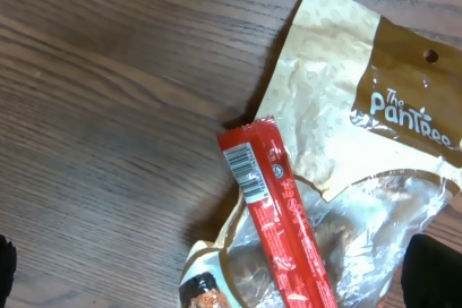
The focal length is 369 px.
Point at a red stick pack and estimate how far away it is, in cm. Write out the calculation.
Location: (281, 227)
Endpoints: (260, 238), (307, 221)
Apparent size = sqrt((307 - 260)^2 + (238 - 221)^2) = 50 px
Actual size: about 2.7 cm
Depth = focal length * actual size / apparent size = 369 * 2.7 / 50 = 19.9 cm
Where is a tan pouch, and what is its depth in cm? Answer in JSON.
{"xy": [383, 136], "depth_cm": 19.3}
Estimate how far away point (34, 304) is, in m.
0.26
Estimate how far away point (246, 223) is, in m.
0.21
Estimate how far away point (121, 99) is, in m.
0.21
